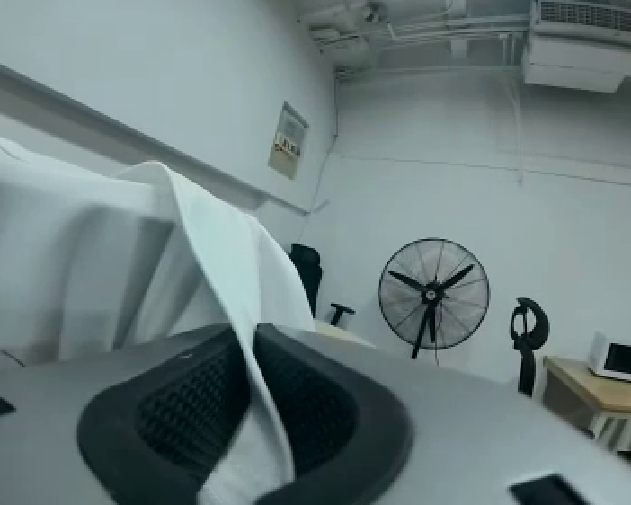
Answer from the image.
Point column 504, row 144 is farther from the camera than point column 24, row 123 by 5 feet.
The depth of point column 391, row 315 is 7 feet.
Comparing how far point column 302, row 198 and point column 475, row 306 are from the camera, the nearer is point column 475, row 306.
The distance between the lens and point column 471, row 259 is 6 feet.
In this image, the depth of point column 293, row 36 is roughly 6 feet.
